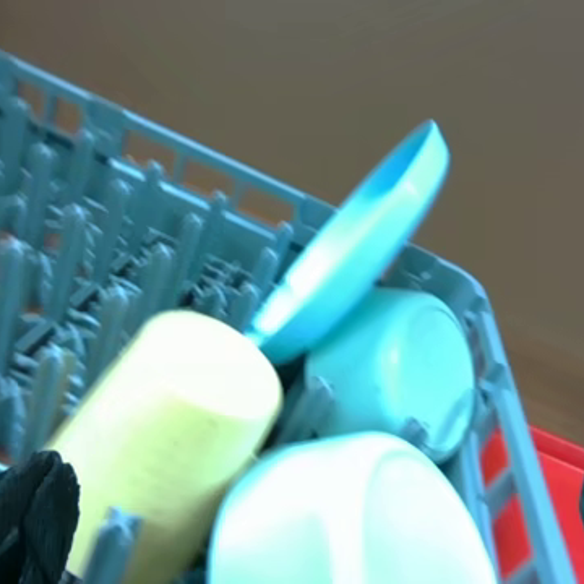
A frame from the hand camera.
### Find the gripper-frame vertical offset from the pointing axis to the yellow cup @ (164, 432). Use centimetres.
down by 4.6

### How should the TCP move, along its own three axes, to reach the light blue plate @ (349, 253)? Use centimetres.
right by 1.0, down by 2.3, forward by 16.7

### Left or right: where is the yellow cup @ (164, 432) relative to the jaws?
left

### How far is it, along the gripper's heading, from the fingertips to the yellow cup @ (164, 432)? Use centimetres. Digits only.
6.5

